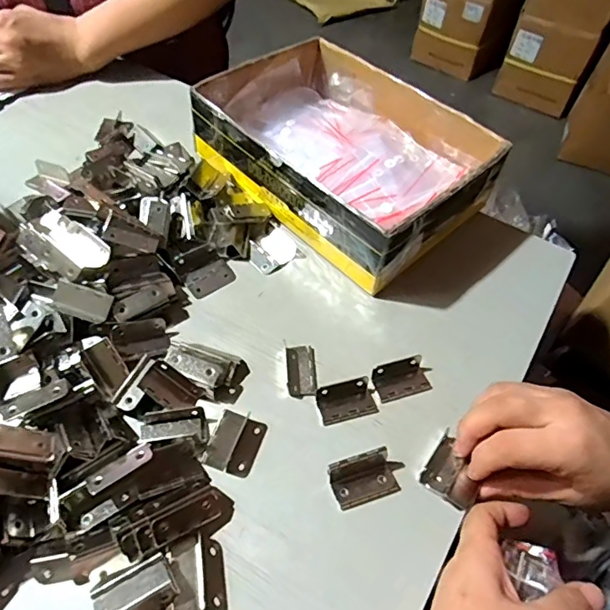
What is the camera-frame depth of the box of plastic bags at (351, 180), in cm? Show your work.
Edges: (235, 67), (448, 235)
Actual size across the view ≈ 26.3 cm
Apparent size = √((448 − 235)² + (235 − 67)²) = 271 px
Focal length ≈ 500 px
Distance = focal length × actual size ÷ apparent size = 500 × 26.3 ÷ 271 = 48.5 cm
